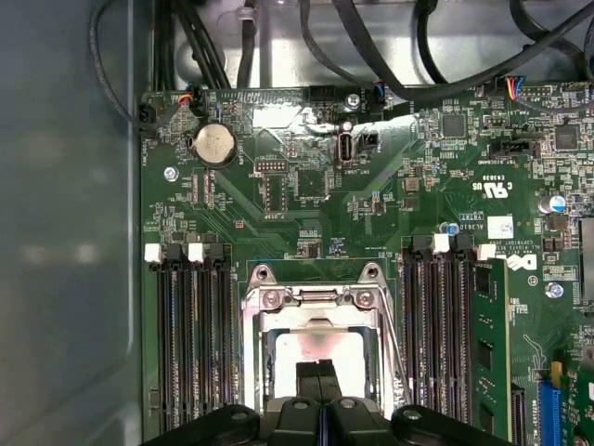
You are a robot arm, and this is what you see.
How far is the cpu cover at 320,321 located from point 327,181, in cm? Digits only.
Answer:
7
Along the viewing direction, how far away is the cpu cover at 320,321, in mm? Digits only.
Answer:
181
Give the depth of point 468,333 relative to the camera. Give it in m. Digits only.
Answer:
0.18
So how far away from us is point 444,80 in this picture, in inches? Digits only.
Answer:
8
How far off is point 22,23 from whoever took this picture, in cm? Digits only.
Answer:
12
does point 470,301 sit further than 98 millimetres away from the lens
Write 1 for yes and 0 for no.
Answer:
1
